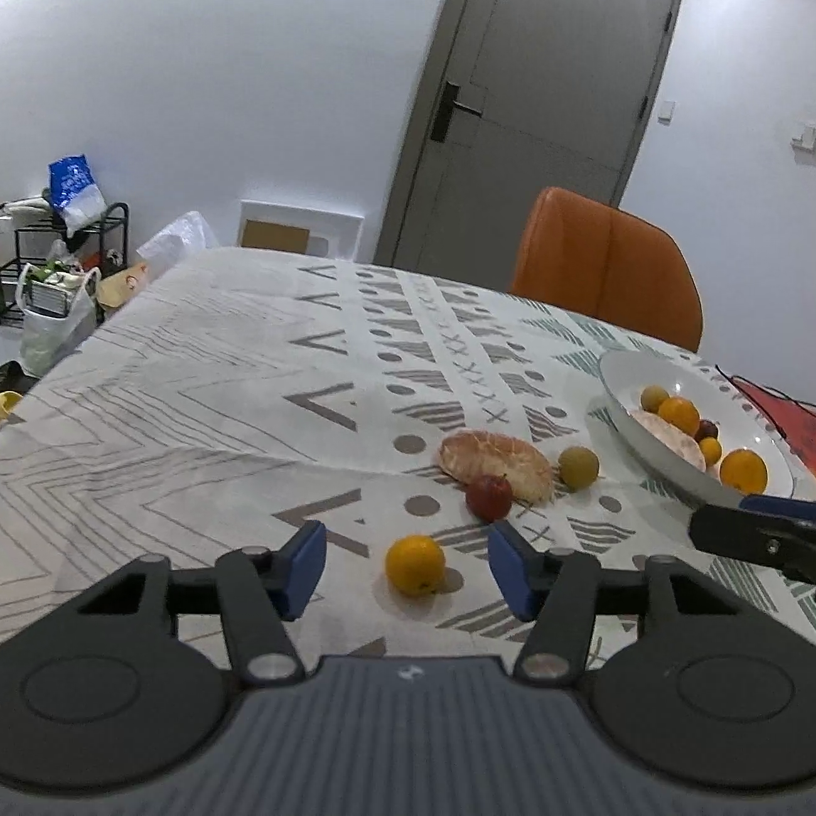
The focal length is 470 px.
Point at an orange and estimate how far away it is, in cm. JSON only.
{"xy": [415, 563], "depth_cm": 18.2}
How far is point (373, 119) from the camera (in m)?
1.392
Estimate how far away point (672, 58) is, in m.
1.189
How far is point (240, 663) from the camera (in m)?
0.059
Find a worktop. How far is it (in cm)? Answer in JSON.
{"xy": [177, 402], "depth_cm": 24.4}
